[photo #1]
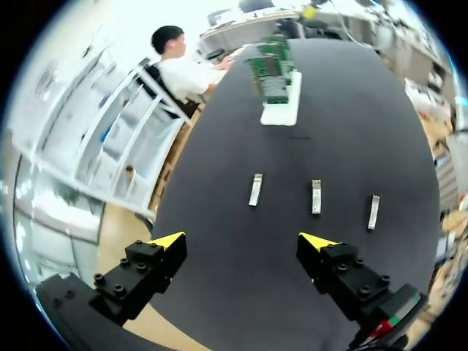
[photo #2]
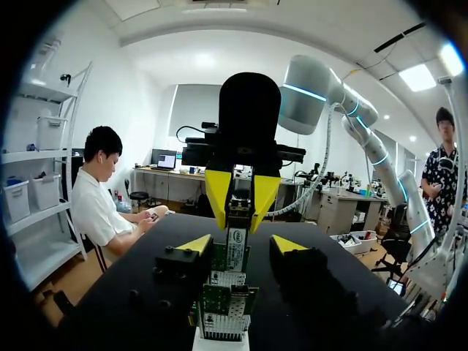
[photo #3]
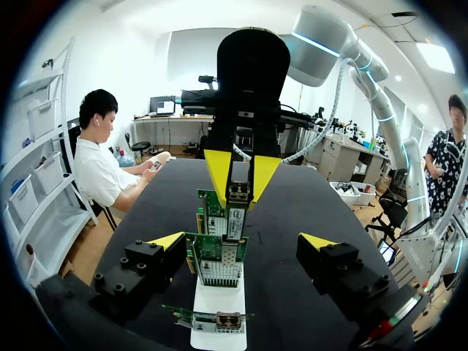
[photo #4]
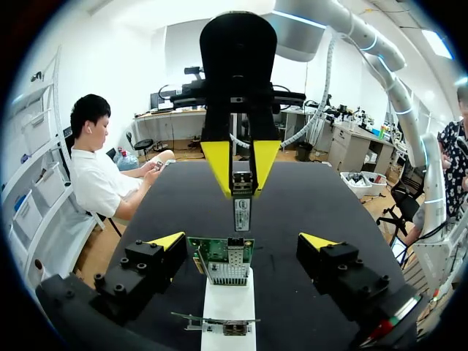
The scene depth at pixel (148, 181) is 33.7in.
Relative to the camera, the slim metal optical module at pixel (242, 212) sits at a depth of 5.4in.
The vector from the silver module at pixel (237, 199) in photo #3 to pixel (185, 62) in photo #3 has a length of 129.7in.
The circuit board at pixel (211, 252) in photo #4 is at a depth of 5.9in.
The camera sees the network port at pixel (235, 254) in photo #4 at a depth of 5.7in.
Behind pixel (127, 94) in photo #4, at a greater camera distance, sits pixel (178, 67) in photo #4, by 18.3in.
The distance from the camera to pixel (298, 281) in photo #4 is 8.6in.
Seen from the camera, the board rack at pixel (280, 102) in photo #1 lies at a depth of 11.7in.
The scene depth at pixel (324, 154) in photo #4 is 99.1in.
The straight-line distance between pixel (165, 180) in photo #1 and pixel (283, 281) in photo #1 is 60.9in.
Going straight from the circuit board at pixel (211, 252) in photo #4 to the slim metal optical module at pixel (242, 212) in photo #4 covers 2.4in.
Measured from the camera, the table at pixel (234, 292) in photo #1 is 8.4in away.
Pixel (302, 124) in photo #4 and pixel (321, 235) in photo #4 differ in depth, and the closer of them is pixel (321, 235) in photo #4.
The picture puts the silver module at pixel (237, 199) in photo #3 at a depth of 4.6in.
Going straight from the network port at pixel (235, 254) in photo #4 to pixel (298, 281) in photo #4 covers 6.8in.
